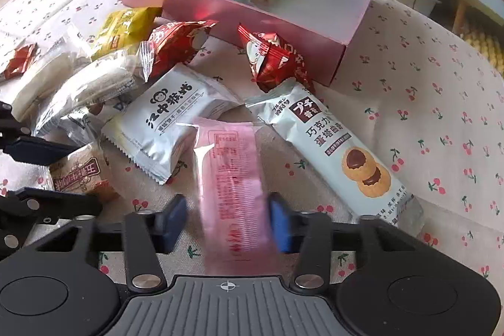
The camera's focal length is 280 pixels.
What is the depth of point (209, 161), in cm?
13.3
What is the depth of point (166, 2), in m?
0.243
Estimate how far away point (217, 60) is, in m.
0.232
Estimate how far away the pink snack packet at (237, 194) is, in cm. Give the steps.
True size ≈ 3.2 cm
Edges: (198, 199), (266, 191)
Size in the image = √((266 − 198)² + (199 − 191)²) = 68 px
Distance = focal length × true size / size in the image = 280 × 3.2 / 68 = 13.2 cm
